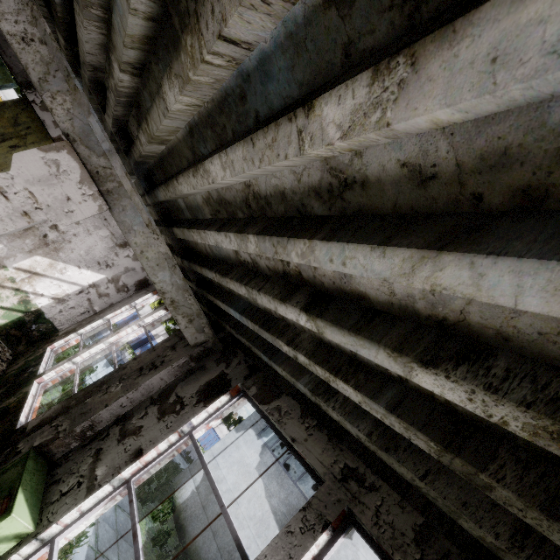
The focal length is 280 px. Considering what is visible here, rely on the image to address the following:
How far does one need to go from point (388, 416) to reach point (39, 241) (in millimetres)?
9986

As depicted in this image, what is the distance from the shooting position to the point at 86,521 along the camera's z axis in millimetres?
3029

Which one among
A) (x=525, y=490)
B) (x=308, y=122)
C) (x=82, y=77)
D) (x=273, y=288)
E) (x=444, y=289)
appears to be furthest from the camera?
(x=82, y=77)

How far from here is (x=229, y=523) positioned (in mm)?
2430

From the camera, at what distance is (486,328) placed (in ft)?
3.38

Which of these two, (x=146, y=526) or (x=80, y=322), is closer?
(x=80, y=322)

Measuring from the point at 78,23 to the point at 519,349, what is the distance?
4093 mm

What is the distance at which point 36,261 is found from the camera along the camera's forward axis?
8000mm

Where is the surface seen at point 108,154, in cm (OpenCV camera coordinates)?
(-208, -153, 341)

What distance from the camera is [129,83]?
100 inches

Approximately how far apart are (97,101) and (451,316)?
4.68m

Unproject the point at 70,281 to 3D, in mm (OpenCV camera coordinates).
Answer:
(-6368, 40, 8508)

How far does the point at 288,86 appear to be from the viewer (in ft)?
3.94

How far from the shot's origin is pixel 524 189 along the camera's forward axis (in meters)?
0.74

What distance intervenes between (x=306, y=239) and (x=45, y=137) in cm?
1009

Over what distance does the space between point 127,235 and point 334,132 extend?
3623mm

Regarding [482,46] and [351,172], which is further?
[351,172]

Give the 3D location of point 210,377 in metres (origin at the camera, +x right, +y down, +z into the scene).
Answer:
(-1.02, 1.43, 4.10)

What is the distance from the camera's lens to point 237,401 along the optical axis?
3814mm

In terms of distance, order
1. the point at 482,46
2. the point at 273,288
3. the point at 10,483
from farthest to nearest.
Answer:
the point at 10,483 → the point at 273,288 → the point at 482,46

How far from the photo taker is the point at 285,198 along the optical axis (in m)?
1.63
